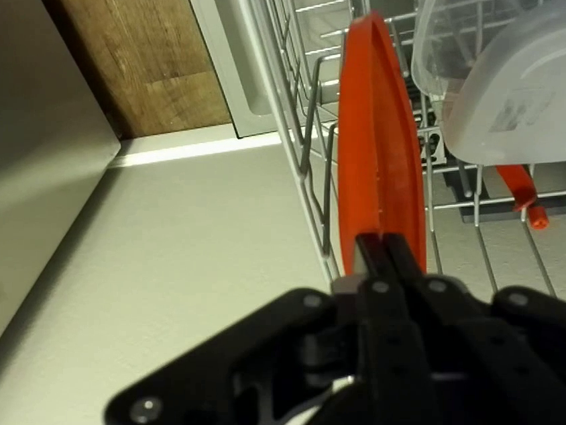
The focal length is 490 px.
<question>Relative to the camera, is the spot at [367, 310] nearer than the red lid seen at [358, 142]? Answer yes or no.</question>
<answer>Yes.</answer>
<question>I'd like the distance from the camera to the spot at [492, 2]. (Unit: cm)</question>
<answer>26.2 centimetres.</answer>
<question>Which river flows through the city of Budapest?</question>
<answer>The Danube</answer>
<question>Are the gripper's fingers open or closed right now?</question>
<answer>The gripper looks closed, with its fingers close together.</answer>
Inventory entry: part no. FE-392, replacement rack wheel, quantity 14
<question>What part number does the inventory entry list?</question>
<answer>FE-392</answer>
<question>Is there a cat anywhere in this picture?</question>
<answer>No, there is no cat in the picture.</answer>
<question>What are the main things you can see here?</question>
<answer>Wire rack, red-orange plastic piece, clear containers, wood surface, black gripper</answer>
